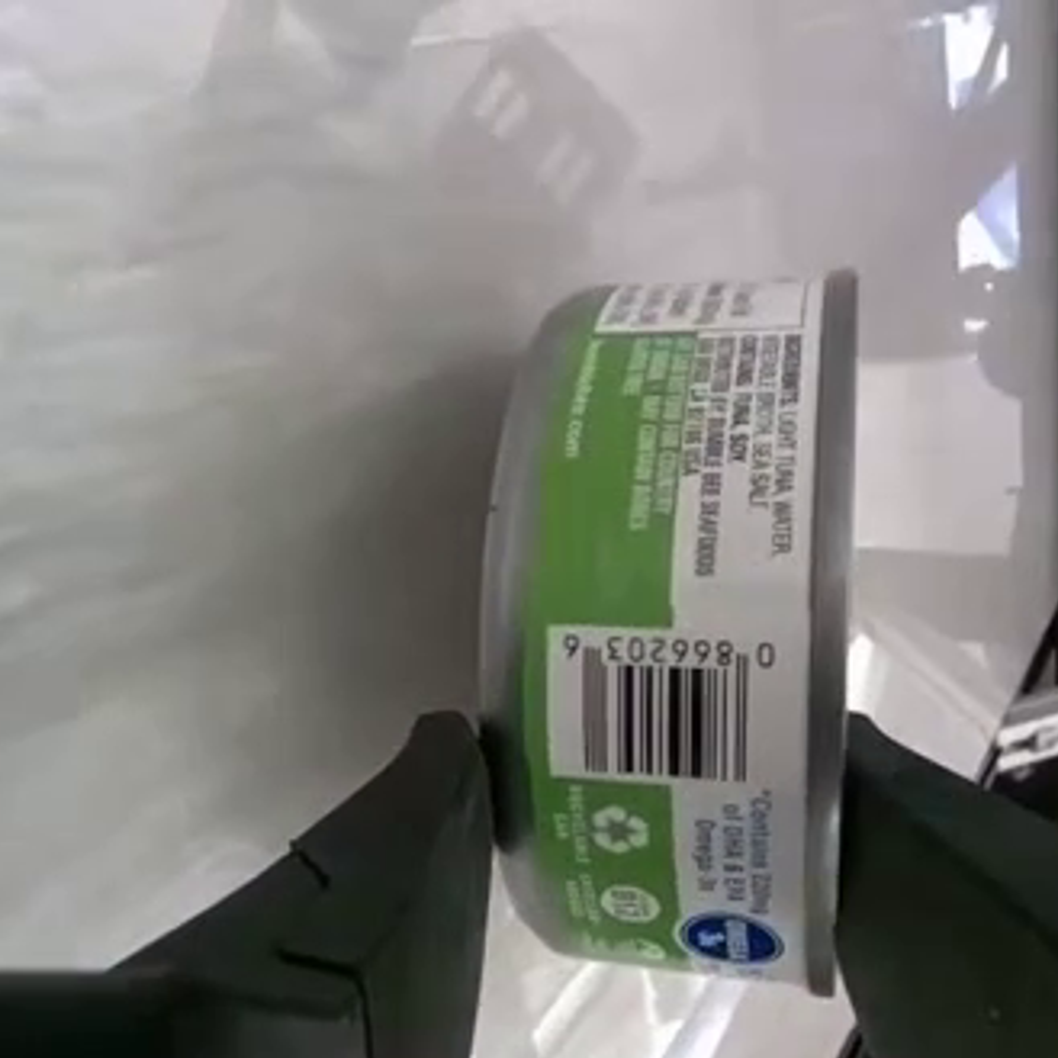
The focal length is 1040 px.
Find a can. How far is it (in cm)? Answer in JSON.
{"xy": [673, 493], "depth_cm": 9.2}
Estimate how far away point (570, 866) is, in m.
0.098
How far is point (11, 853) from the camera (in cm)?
9.3
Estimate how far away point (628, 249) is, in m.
0.166
